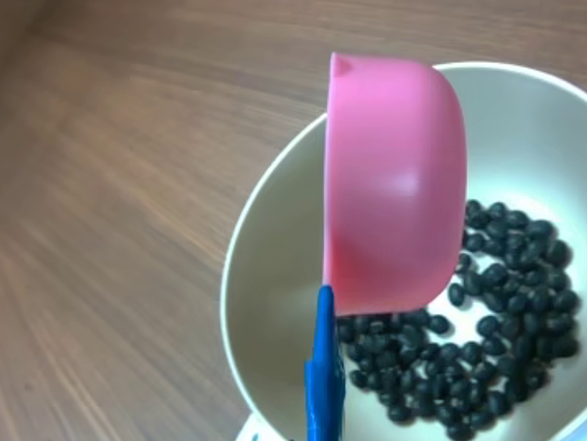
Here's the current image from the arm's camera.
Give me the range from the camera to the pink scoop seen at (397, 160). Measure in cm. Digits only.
12.5
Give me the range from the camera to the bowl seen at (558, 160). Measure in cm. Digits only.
21.1
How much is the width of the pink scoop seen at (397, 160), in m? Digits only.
0.035
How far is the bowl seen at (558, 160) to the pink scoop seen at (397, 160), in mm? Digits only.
115
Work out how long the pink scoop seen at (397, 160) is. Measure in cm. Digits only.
6.4
